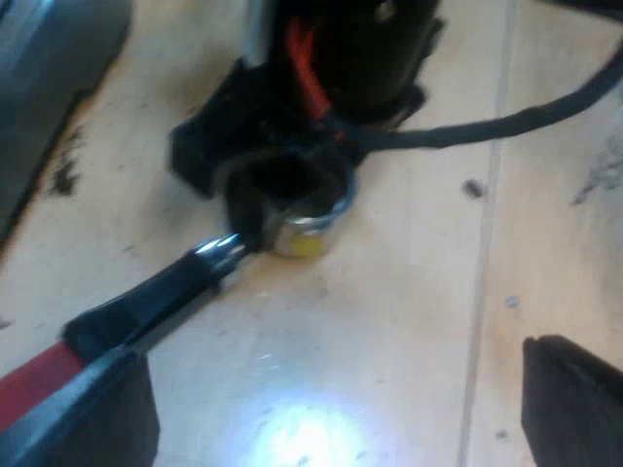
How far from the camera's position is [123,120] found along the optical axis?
1.123 feet

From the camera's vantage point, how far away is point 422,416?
0.287m

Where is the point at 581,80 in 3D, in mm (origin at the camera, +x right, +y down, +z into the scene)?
(178, -114, 404)

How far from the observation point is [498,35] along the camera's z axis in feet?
1.355

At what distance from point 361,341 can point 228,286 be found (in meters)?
0.074

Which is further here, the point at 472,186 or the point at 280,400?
the point at 472,186

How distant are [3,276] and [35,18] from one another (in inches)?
5.04

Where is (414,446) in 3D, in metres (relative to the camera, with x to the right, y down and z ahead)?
(0.045, 0.093, 0.280)

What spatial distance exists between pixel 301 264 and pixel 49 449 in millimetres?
237

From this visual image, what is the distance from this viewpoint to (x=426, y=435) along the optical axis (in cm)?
28.3

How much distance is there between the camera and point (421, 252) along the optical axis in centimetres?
32.7

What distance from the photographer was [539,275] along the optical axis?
0.329 m

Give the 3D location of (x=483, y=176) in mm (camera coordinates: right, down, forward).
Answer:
(98, -43, 356)

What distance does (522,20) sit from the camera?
1.389 feet

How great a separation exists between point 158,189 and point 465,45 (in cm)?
23.0

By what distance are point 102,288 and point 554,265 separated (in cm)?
24.3

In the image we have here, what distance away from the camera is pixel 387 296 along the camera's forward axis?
1.027 feet

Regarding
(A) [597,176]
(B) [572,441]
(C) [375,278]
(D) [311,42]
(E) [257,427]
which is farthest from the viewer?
(A) [597,176]

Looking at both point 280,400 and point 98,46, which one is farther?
point 98,46

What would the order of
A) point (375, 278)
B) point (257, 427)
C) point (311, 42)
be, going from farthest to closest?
point (375, 278) → point (257, 427) → point (311, 42)

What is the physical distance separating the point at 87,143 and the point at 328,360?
181 millimetres

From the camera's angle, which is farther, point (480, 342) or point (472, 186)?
point (472, 186)

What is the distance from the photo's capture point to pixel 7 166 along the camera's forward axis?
27.3 cm
